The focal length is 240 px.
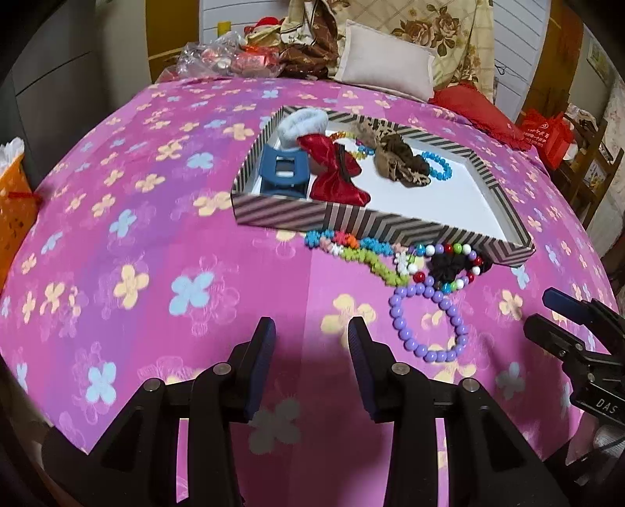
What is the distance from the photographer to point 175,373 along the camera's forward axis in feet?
0.427

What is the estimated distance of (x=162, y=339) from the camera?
0.142 metres

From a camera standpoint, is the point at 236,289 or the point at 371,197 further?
the point at 371,197

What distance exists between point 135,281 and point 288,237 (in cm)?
14.2

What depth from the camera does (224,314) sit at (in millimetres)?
160

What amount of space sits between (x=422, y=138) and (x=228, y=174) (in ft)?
0.978

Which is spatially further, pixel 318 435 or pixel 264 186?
pixel 264 186

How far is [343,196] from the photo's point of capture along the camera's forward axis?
213 mm

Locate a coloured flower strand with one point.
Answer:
(351, 249)

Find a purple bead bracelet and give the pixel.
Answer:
[429, 321]

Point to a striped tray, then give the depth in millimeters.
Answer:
(383, 228), 192 millimeters

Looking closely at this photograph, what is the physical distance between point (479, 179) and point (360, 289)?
11.84 inches

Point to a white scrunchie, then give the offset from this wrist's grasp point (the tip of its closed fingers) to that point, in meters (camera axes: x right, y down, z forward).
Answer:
(305,123), offset (-0.009, -0.199, 0.119)

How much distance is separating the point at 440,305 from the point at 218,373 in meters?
0.173

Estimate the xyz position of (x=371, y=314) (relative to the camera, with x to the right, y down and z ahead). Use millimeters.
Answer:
(43, 39, 171)

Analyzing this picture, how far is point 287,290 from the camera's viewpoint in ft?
0.581

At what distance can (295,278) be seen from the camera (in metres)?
0.184

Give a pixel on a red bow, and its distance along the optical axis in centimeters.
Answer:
(335, 171), 22.5 centimeters

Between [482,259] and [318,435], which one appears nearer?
[318,435]

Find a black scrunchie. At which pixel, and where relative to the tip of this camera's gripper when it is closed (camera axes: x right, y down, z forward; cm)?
[453, 265], offset (12.2, -3.1, 5.3)

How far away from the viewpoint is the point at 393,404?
0.202 feet

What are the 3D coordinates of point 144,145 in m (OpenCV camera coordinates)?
(-0.286, -0.198, 0.297)

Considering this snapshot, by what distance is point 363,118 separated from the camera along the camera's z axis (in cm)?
31.1
